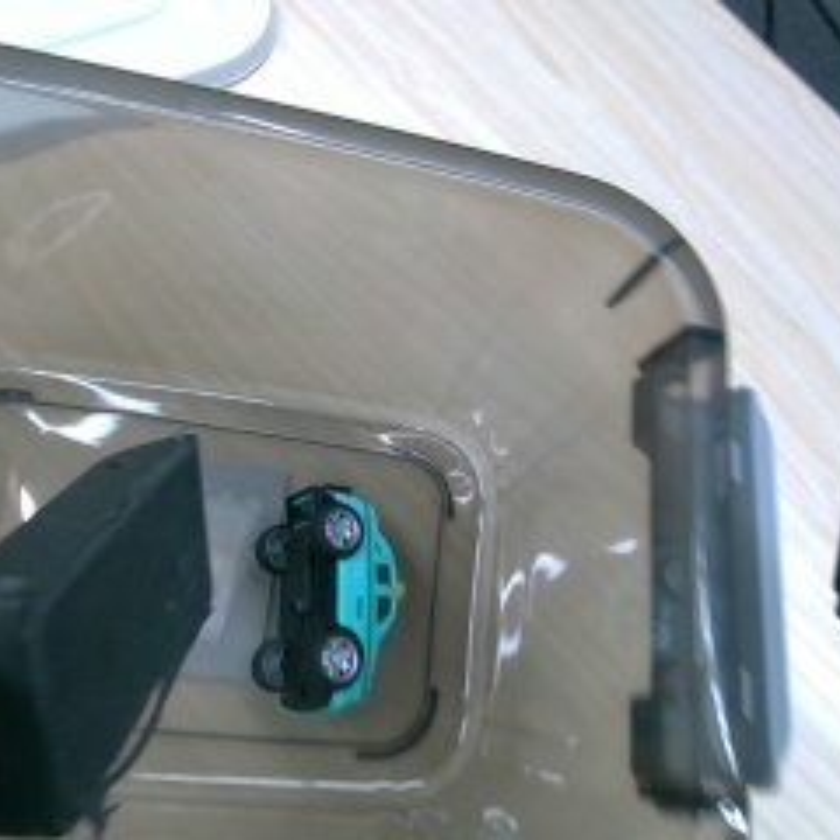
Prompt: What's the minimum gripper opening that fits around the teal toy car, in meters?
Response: 0.037

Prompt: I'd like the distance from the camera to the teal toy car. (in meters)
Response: 0.218

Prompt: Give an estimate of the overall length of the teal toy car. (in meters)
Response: 0.063

